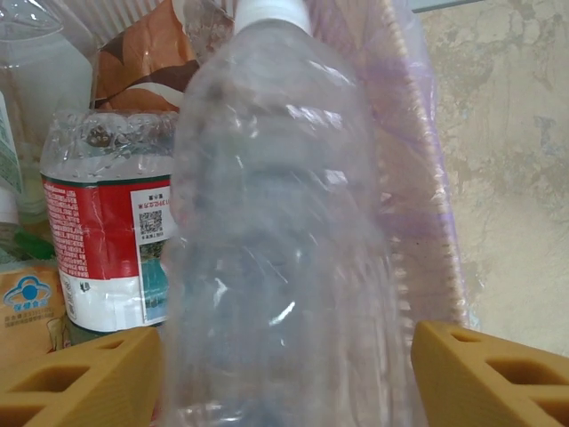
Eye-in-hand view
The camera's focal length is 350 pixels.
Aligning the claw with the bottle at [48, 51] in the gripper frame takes 9.8 cm left and 6.9 cm up.
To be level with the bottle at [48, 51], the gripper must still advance 8.7 cm.
